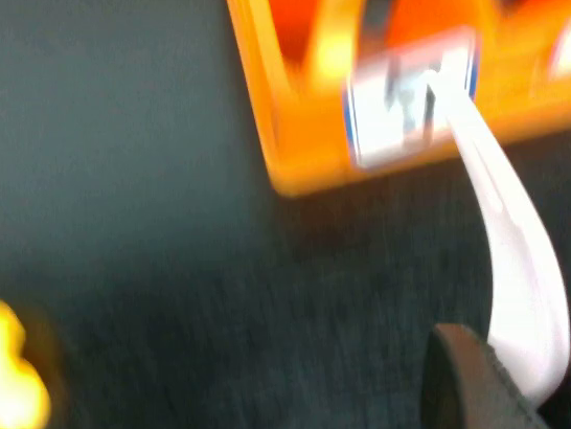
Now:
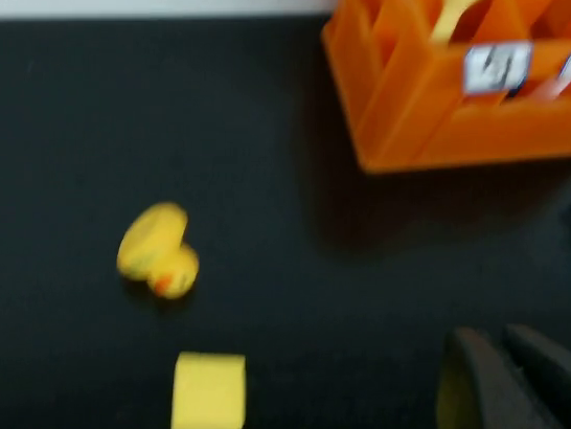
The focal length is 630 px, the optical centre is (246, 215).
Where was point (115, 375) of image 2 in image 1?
out of view
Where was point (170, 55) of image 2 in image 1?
[13, 22]
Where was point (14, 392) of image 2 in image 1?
out of view
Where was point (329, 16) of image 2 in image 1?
out of view
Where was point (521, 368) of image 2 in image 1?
on the gripper
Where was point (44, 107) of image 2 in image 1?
out of view
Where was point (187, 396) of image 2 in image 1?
out of view
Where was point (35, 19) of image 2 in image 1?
out of view
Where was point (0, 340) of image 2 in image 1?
out of view
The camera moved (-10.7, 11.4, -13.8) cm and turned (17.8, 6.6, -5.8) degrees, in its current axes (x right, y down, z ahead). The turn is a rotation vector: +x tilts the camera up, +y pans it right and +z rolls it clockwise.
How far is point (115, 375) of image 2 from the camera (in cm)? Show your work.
In image 1: out of view, so can't triangulate
Estimated depth ≈ 37.1 cm
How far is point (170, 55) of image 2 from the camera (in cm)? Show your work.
In image 1: (13, 22)
Lens distortion: small
Corrected for the turn = (13, 22) rotated by (-17.8, -6.6, 5.8) degrees = (-48, 193)
Shift in x = -48 - 170 = -218 px
Pixels from centre = -48 - 246 = -294 px
Depth = (focal length · move right - pixels from centre · move ahead) / shift = (630 · (-10.7) - (-294) · (-13.8)) / (-218) = (-6741 - 4057.2) / (-218) = -10798.2 / (-218) = 49.5 cm
